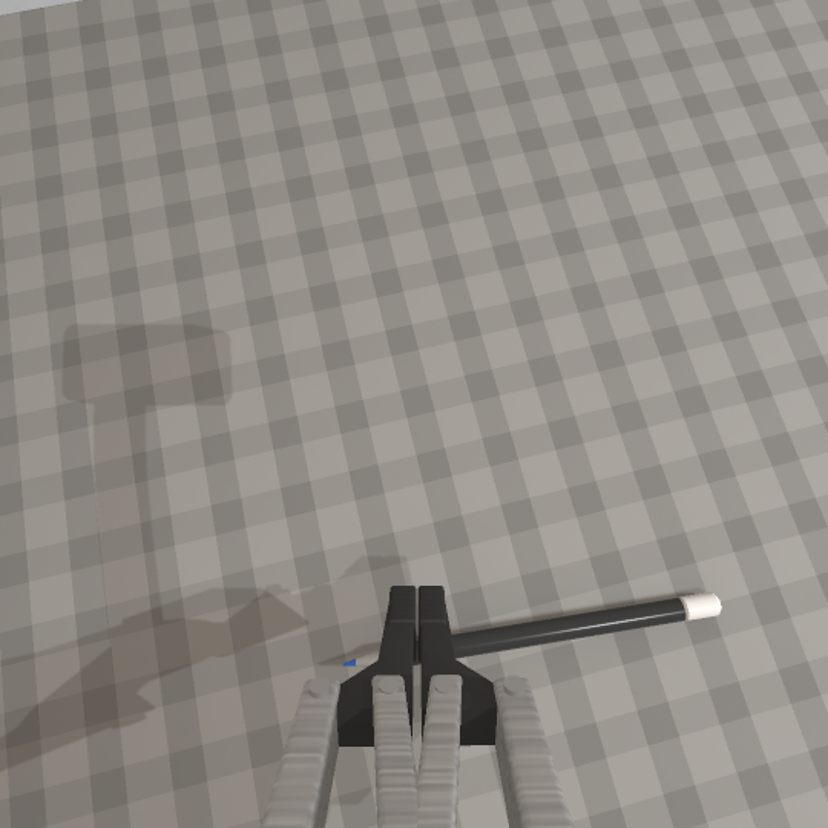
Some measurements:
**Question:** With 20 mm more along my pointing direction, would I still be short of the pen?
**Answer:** No

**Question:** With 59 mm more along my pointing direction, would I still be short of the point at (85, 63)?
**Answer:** Yes

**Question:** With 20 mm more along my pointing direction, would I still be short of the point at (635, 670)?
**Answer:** No

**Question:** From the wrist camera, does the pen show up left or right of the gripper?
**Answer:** Right

